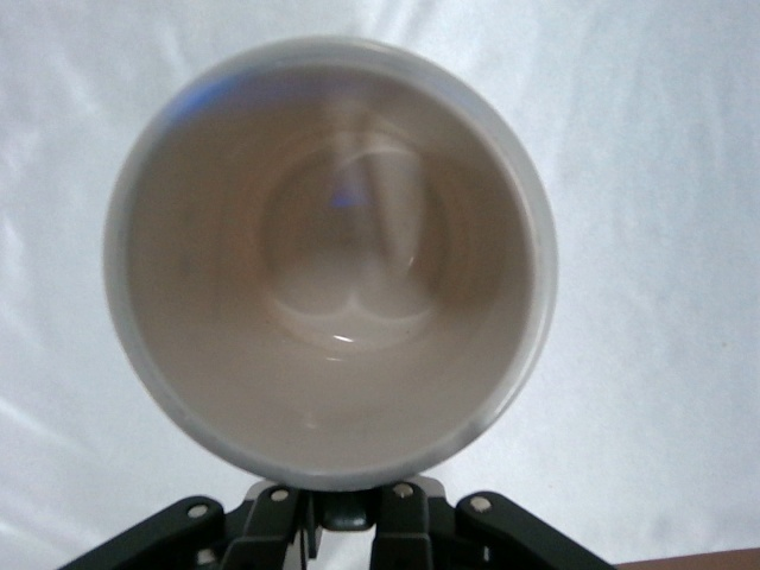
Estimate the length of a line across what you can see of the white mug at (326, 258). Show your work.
Actual size ≈ 10.5 cm
Edges: (170, 102), (491, 423)
Size in pixels = sqrt((491 - 170)^2 + (423 - 102)^2) = 454 px
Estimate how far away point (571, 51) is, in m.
0.270
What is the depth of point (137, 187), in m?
0.098
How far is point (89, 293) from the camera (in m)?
0.302
